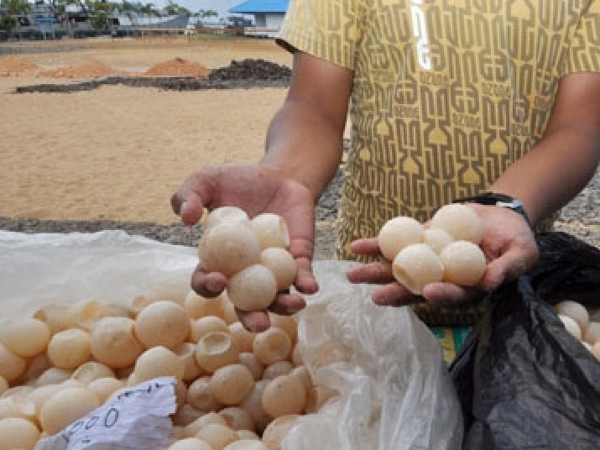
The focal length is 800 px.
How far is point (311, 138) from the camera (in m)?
0.956
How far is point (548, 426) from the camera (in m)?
0.607
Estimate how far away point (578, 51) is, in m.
0.910
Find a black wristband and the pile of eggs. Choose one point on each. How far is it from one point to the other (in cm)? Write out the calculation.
Black wristband: at (499, 203), depth ≈ 76.8 cm
Pile of eggs: at (435, 248), depth ≈ 72.2 cm
Gap across the image ≈ 8.0 cm
Depth gap = 76.8 - 72.2 = 4.6 cm
Straight-line distance = √(gap across the image² + depth gap²) = √(8.0² + 4.6²) = 9.2 cm
